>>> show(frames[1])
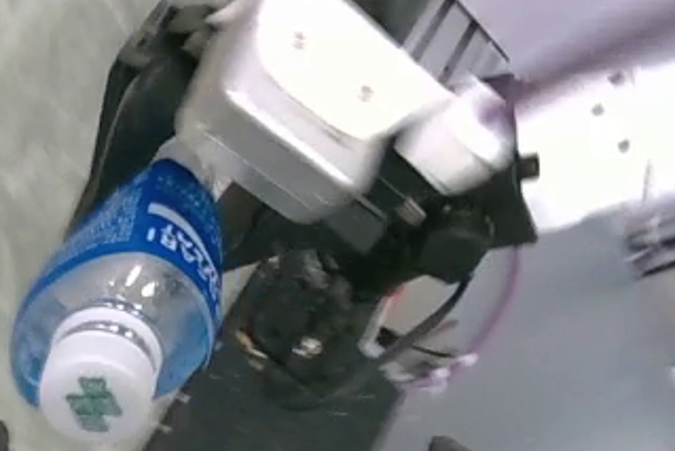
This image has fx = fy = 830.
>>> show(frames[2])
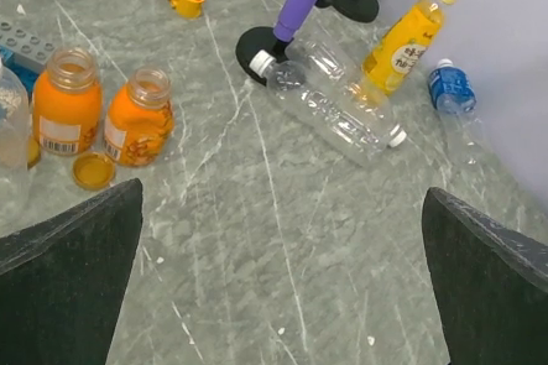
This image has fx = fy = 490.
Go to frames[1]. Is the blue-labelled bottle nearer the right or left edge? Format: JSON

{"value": "left"}

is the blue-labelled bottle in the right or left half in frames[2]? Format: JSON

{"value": "right"}

